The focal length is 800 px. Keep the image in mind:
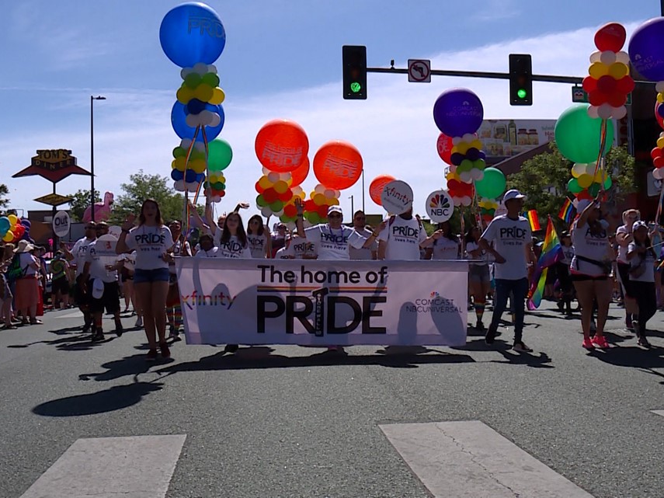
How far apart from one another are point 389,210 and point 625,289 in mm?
3418

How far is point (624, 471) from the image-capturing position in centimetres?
435

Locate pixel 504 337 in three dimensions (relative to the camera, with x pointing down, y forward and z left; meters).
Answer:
(1.27, 11.38, -2.47)

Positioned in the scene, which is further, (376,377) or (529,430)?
(376,377)

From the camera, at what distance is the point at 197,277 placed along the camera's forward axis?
9.41 metres

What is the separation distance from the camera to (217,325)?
30.9ft

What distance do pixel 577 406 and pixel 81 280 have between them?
862 centimetres

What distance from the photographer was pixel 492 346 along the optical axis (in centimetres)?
1016

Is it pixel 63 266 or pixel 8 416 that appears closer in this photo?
pixel 8 416

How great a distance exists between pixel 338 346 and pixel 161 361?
212cm

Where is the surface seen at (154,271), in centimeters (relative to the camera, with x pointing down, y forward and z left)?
(26, 921, 202)

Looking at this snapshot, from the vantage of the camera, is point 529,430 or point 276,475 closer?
point 276,475

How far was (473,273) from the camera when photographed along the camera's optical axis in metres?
12.8

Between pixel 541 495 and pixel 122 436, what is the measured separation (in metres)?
2.91

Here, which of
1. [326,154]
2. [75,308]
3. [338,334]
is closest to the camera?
[338,334]

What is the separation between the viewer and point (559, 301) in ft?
53.3

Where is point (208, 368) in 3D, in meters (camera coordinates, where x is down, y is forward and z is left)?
(1.28, 8.62, 1.32)

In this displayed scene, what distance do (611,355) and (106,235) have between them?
766 centimetres

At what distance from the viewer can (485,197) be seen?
18.2 m

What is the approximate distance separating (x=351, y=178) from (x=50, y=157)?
49784 mm

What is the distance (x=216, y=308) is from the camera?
30.9 feet

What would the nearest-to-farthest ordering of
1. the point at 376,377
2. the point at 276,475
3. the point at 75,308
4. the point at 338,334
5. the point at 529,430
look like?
the point at 276,475 → the point at 529,430 → the point at 376,377 → the point at 338,334 → the point at 75,308

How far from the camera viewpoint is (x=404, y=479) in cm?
432
